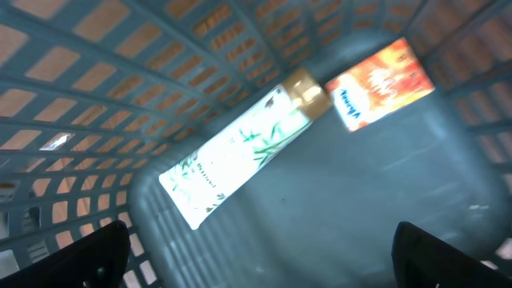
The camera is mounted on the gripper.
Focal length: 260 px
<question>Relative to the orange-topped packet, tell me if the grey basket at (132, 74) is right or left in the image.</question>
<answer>left</answer>
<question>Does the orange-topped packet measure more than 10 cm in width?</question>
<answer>No</answer>
